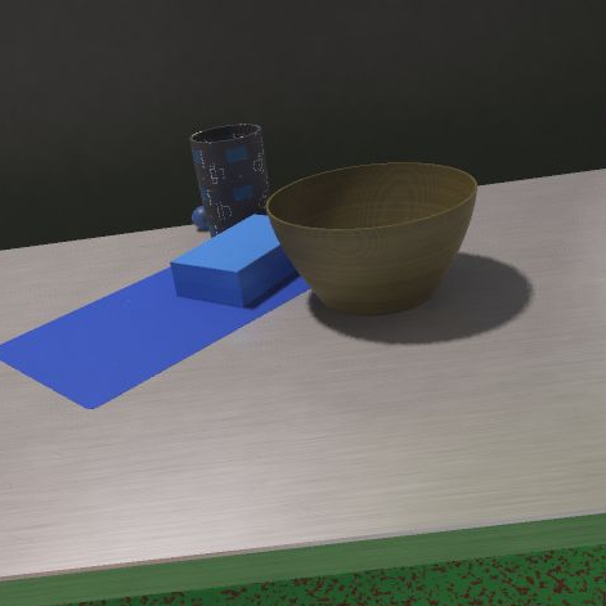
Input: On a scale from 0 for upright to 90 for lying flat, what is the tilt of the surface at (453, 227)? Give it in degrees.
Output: 14°
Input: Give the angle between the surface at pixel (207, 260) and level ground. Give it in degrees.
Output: 1°
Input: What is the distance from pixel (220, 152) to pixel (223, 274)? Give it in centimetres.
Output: 20.5 centimeters
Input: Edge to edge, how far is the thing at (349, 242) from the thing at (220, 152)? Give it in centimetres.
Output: 13.5 centimeters
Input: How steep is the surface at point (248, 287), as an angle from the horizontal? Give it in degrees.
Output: 90°
